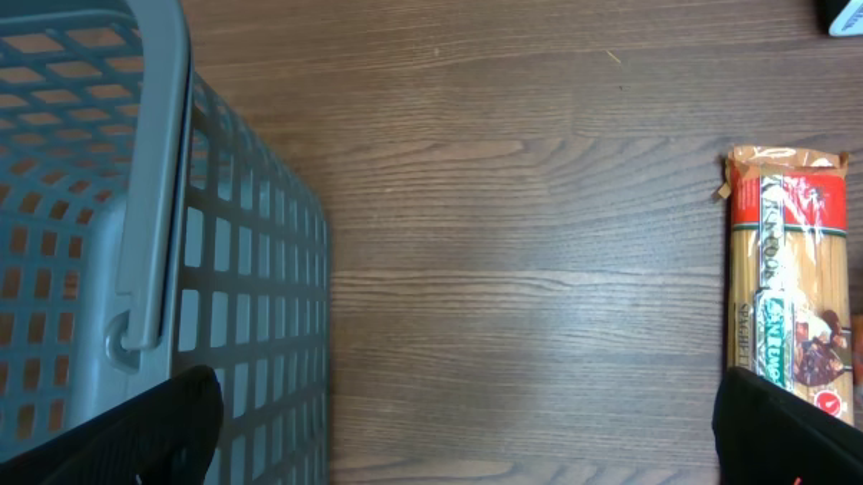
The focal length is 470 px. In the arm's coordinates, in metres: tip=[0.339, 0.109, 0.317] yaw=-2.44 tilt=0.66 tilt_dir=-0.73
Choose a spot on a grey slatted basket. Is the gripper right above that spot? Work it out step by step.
Grey slatted basket: at (164, 228)
Spot straight below the gripper: (499, 340)
Gap right in the picture ≈ -0.105 m
Gap up in the picture ≈ 0.044 m
Picture right, in the arm's axes = (cos(yaw), sin(yaw)) = (cos(-2.44), sin(-2.44)) = (-0.764, -0.645)
Picture up, in the arm's axes = (-sin(yaw), cos(yaw)) = (0.645, -0.764)
Move = gap right * picture right + gap up * picture up = -0.105 * (-0.764, -0.645) + 0.044 * (0.645, -0.764) = (0.109, 0.034) m
Goal = tip + move = (0.339, 0.109) + (0.109, 0.034) = (0.448, 0.143) m
Distance to move = sqrt(0.109^2 + 0.034^2) = 0.114 m
Lined up (within 0.02 m)? 0.114 >= 0.02, so no
